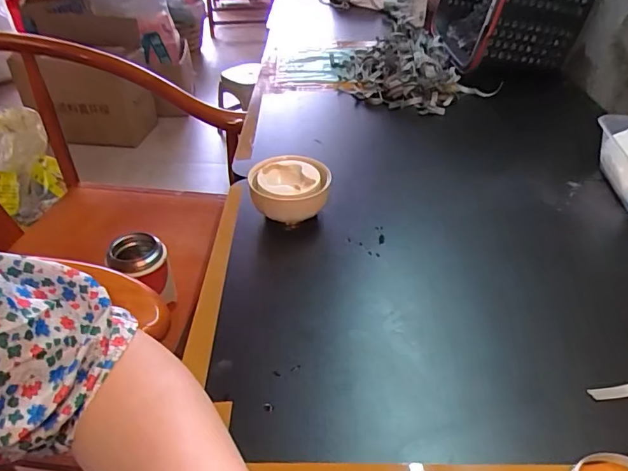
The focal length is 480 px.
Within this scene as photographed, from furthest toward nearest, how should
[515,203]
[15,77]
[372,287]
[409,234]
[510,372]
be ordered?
[15,77] > [515,203] > [409,234] > [372,287] > [510,372]

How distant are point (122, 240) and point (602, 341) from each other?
683 millimetres

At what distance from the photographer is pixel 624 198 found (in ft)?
1.866

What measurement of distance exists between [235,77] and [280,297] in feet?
6.634

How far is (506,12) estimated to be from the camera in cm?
85.2

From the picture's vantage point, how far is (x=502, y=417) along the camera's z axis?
352 millimetres

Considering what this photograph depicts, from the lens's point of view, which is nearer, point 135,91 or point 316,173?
point 316,173

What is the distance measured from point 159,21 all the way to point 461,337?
93.03 inches

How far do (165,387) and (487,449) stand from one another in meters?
0.226

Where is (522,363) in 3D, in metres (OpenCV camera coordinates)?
(0.175, 0.108, 0.398)

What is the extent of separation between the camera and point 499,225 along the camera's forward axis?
55.7 centimetres

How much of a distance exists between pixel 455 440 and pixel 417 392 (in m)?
0.045

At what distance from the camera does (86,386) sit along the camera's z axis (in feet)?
0.976

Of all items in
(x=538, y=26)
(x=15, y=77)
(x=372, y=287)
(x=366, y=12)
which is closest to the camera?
(x=372, y=287)

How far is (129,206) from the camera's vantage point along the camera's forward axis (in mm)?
1129

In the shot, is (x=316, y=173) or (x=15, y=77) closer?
(x=316, y=173)

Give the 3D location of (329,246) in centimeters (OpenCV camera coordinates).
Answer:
(1.7, 1.2, 51.4)

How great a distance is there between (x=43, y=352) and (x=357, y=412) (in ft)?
0.714

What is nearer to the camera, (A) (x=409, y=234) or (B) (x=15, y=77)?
(A) (x=409, y=234)

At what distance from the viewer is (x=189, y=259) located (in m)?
1.151

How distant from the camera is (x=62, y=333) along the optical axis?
0.996 ft

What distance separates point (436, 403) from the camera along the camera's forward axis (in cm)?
36.4

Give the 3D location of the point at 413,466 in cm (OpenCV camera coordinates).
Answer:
(6.9, 15.9, 32.5)
